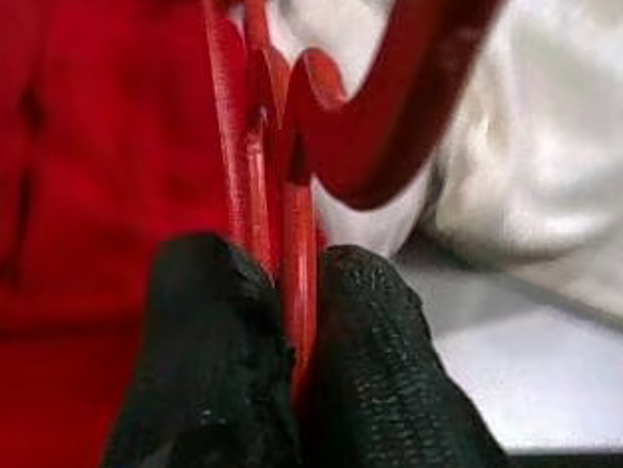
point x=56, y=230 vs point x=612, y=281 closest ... Point x=56, y=230
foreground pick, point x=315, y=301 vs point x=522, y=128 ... Point x=315, y=301
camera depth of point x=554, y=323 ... 0.309 m
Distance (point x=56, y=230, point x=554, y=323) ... 0.186 m
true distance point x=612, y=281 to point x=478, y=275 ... 0.050 m
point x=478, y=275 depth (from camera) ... 0.318 m
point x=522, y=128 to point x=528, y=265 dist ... 0.051 m
